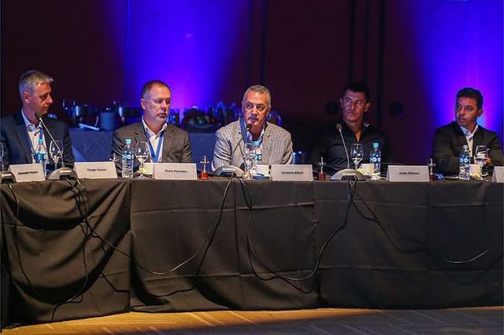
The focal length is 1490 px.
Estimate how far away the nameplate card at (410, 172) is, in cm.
761.0
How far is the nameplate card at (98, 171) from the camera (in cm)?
700.4
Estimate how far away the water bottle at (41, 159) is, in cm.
751.0
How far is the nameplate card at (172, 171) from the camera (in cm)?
719.7
